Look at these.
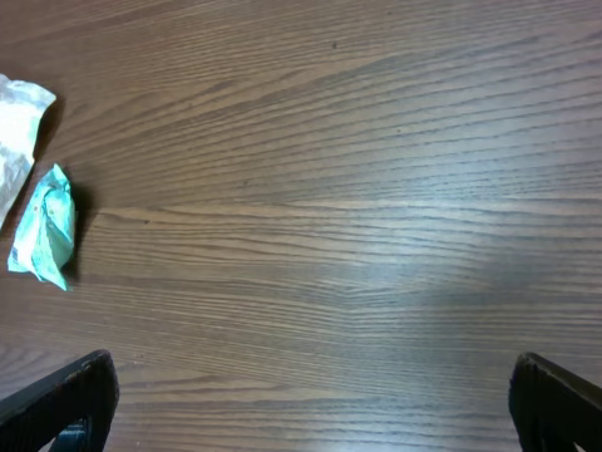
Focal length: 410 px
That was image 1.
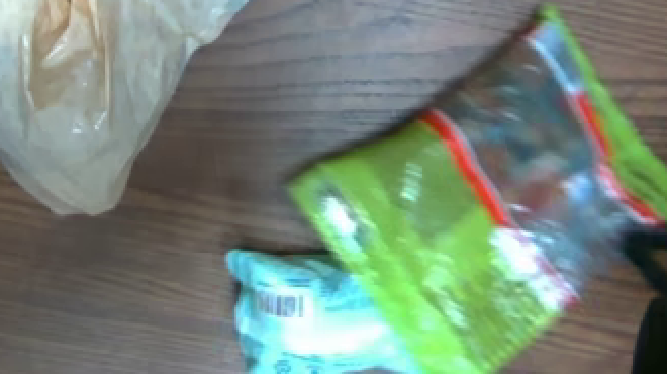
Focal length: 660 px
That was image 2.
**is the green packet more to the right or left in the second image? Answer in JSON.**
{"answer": "right"}

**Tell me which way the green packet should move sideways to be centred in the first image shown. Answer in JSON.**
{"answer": "right"}

